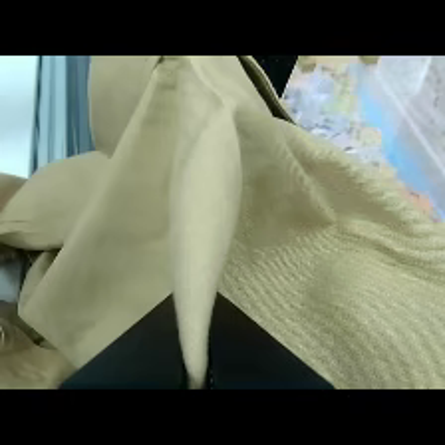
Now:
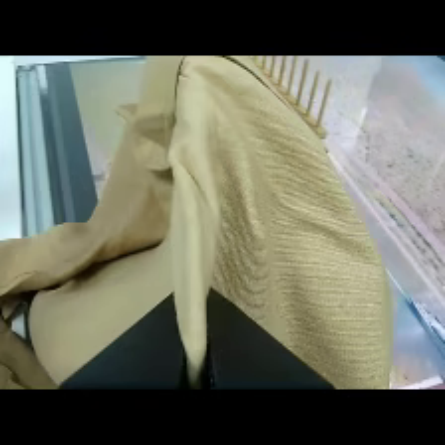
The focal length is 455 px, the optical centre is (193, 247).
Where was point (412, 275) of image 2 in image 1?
out of view
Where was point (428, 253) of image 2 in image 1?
out of view
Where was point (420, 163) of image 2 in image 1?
out of view
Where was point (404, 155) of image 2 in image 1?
out of view
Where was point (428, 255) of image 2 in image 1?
out of view
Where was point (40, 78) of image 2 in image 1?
out of view
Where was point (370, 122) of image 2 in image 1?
out of view
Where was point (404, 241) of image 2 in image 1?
out of view
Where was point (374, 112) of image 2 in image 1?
out of view
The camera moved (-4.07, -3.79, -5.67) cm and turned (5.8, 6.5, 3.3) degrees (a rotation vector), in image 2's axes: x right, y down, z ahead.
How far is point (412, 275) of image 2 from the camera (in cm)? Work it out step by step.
In image 1: out of view, so can't triangulate
Depth: about 59.1 cm
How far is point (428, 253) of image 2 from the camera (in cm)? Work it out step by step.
In image 1: out of view, so can't triangulate
Depth: about 62.3 cm
